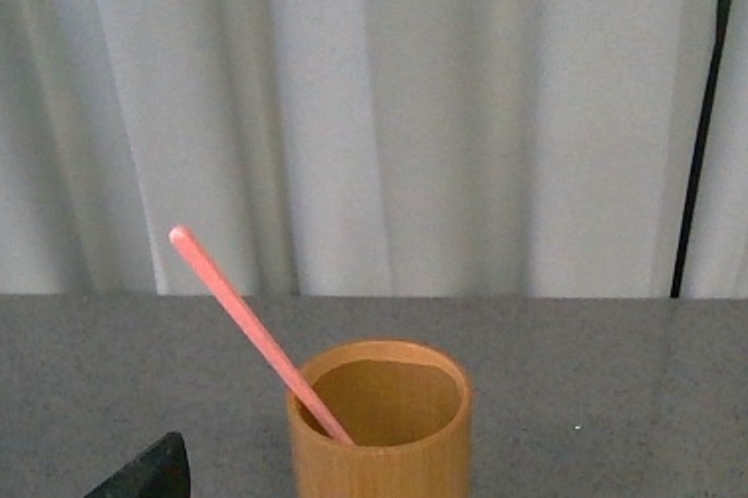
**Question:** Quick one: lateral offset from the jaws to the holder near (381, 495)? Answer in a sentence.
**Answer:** That's 1.2 inches to the left.

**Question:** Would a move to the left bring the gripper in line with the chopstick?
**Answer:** Yep

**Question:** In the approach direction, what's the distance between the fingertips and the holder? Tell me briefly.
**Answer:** 6.2 inches.

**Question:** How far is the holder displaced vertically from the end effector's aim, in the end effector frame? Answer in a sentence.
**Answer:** Nudge it 6.6 inches down.

